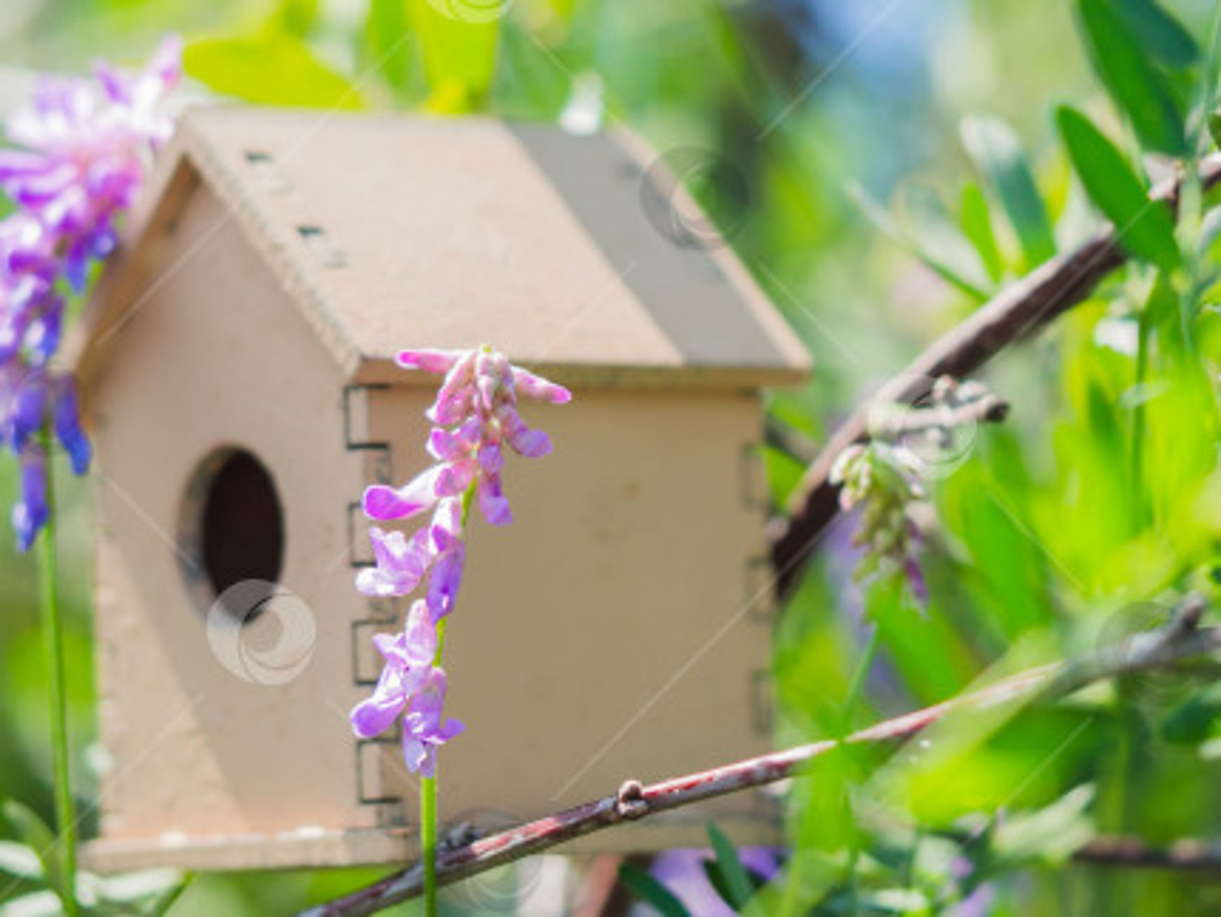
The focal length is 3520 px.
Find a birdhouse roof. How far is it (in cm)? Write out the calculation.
Pixel: (478, 245)
Opposite edges: (154, 171), (802, 347)
Apparent span = √((802 - 154)² + (347 - 171)²) = 671 px
Actual span ≈ 8.4 cm
Depth = focal length × actual span / apparent span = 3520 × 8.4 / 671 = 44.1 cm
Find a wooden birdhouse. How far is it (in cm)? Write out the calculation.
Pixel: (336, 415)
Opposite edges: (370, 858), (467, 120)
Apparent span = √((467 - 370)² + (858 - 120)²) = 744 px
Actual span ≈ 9.3 cm
Depth = focal length × actual span / apparent span = 3520 × 9.3 / 744 = 44.0 cm
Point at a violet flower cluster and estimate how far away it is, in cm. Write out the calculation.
Pixel: (52, 259)
Opposite edges: (18, 543), (103, 72)
Apparent span = √((103 - 18)² + (543 - 72)²) = 479 px
Actual span ≈ 5.9 cm
Depth = focal length × actual span / apparent span = 3520 × 5.9 / 479 = 43.4 cm
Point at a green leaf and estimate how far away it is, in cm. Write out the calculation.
Pixel: (268, 72)
Opposite edges: (185, 52), (364, 100)
Apparent span = √((364 - 185)² + (100 - 52)²) = 185 px
Actual span ≈ 2.6 cm
Depth = focal length × actual span / apparent span = 3520 × 2.6 / 185 = 49.5 cm
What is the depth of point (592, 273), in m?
0.446
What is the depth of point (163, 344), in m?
0.457
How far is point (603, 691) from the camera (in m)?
0.431
